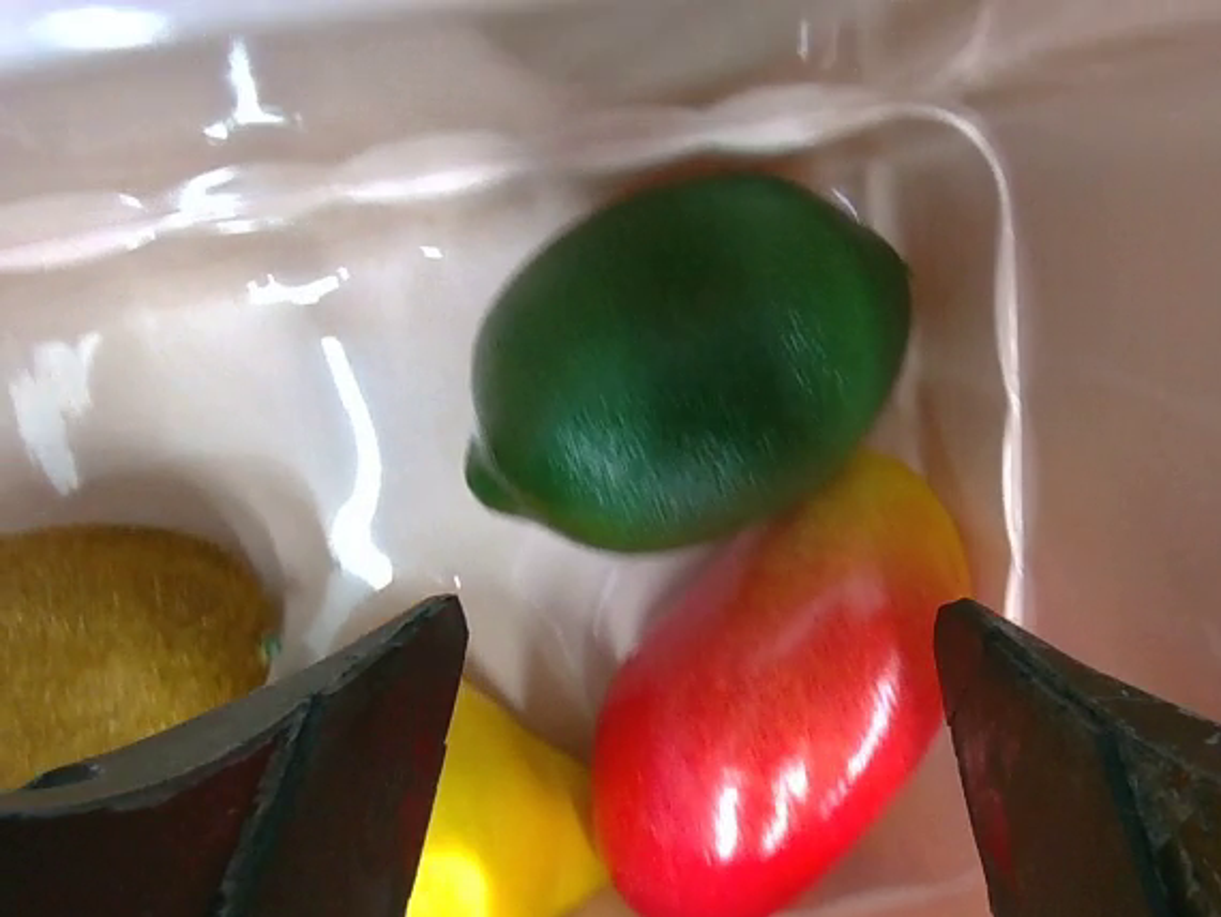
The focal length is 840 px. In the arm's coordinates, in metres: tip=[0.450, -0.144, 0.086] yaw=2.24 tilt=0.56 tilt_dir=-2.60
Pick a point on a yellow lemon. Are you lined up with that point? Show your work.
Yellow lemon: at (506, 862)
Spot straight below the gripper: (683, 511)
Gap right in the picture ≈ -0.041 m
Gap up in the picture ≈ -0.060 m
Picture right, in the arm's axes = (cos(yaw), sin(yaw)) = (cos(2.24), sin(2.24)) = (-0.620, 0.784)
Picture up, in the arm's axes = (-sin(yaw), cos(yaw)) = (-0.784, -0.620)
Move = gap right × picture right + gap up × picture up = -0.041 × (-0.620, 0.784) + (-0.060) × (-0.784, -0.620) = (0.072, 0.005) m
New position = tip + move = (0.450, -0.144) + (0.072, 0.005) = (0.522, -0.139) m
Distance to move = √(0.072² + 0.005²) = 0.072 m
Lined up (within 0.02 m)? 0.072 ≥ 0.02, so no
